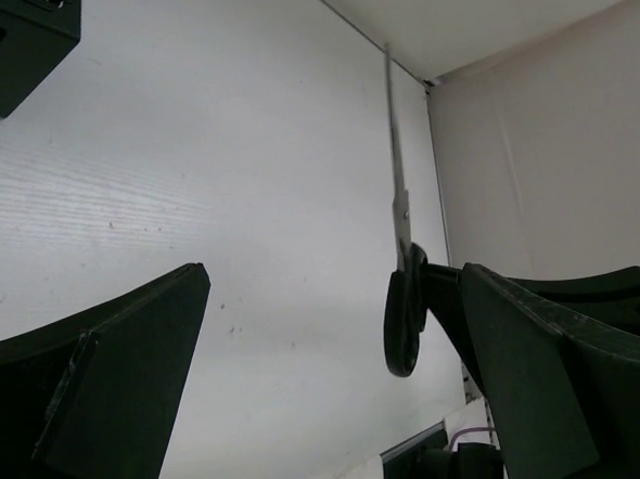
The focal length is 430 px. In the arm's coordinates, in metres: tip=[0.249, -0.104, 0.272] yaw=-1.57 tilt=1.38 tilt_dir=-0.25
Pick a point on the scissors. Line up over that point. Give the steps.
Scissors: at (406, 310)
Spot straight below the gripper: (48, 329)
Gap right in the picture ≈ 0.058 m
Gap up in the picture ≈ -0.005 m, after correcting for the viewing angle (in raw pixels, the point is above the landing spot)
Picture right, in the arm's axes = (cos(yaw), sin(yaw)) = (cos(-1.57), sin(-1.57)) = (0.001, -1.000)
Picture up, in the arm's axes = (-sin(yaw), cos(yaw)) = (1.000, 0.001)
Move = gap right × picture right + gap up × picture up = 0.058 × (0.001, -1.000) + (-0.005) × (1.000, 0.001) = (-0.005, -0.058) m
Goal = tip + move = (0.249, -0.104) + (-0.005, -0.058) = (0.244, -0.162) m
Length of the move = √((-0.005)² + (-0.058)²) = 0.058 m
Lined up to begin with (within 0.02 m)? 0.058 ≥ 0.02, so no
